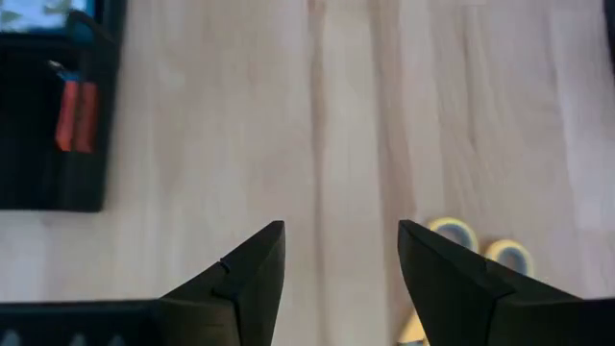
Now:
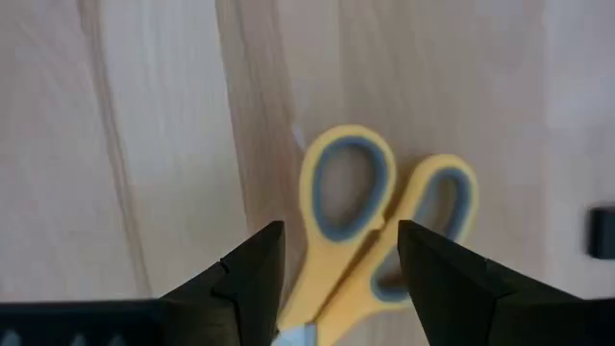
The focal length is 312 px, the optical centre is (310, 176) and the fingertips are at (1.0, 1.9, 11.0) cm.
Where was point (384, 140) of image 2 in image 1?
[468, 226]
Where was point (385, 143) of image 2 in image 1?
[469, 228]
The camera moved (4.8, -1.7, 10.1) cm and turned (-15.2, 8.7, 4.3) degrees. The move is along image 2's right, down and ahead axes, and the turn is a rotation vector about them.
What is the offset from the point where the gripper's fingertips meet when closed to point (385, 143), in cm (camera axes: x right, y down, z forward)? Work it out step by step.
Same point in image 1: (469, 228)
Lens distortion: small, but the parallax is too slight for a reliable depth
Depth ≈ 13.2 cm
Right of the camera = (x − centre x) × depth / focal length = (385 − 310) × 13.2 / 312 = 3.2 cm
Down from the camera = (y − centre y) × depth / focal length = (143 − 176) × 13.2 / 312 = -1.4 cm
Offset = (right, down, depth) − fingertips = (3.2, -1.4, 13.2) − (1.0, 1.9, 11.0) = (2.2, -3.3, 2.2) cm
Would the fingertips close on that exact spot? no
